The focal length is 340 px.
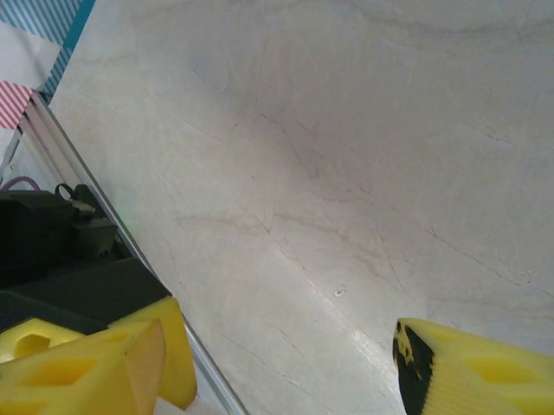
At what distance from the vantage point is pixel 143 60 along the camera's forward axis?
0.425 meters

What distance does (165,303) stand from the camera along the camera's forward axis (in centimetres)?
12.7

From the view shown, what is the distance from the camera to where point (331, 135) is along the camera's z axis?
0.300 meters

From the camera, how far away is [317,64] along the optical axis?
30.7cm

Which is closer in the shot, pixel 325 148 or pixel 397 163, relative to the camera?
pixel 397 163

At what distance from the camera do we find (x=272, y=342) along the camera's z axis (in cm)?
32.9

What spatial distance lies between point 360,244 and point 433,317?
0.255 feet

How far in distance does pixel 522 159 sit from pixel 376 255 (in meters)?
0.122

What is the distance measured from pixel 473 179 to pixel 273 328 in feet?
0.709

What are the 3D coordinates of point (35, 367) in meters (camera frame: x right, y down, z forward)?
(-0.047, 0.032, 0.067)

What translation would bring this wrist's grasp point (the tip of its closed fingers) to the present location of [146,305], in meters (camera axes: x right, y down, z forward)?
(-0.047, 0.000, 0.028)

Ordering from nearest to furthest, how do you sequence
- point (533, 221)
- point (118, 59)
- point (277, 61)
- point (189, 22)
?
point (533, 221) → point (277, 61) → point (189, 22) → point (118, 59)

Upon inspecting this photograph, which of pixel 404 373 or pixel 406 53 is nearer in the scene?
pixel 404 373

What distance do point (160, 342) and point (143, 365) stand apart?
0.011 m

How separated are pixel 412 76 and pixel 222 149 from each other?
0.193 metres

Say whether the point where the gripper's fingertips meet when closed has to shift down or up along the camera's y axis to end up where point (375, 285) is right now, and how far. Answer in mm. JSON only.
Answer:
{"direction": "down", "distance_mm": 29}

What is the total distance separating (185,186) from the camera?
0.388m

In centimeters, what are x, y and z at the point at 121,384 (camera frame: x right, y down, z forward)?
(-3.1, 3.7, 7.0)

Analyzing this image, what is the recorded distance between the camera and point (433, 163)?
0.847 ft

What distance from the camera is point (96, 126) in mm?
474

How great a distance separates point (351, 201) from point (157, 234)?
24.3 cm

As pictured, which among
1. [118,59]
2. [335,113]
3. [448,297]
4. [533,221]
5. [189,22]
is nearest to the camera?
[533,221]

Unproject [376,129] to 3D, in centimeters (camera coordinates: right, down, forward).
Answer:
(8.5, -6.6, 28.0)

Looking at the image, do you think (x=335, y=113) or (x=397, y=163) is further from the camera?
(x=335, y=113)

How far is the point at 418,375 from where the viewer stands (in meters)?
0.078

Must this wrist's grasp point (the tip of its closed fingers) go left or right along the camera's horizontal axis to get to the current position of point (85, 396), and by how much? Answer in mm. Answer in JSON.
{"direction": "left", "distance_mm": 34}

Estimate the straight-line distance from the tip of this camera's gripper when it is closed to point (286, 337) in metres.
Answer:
0.245
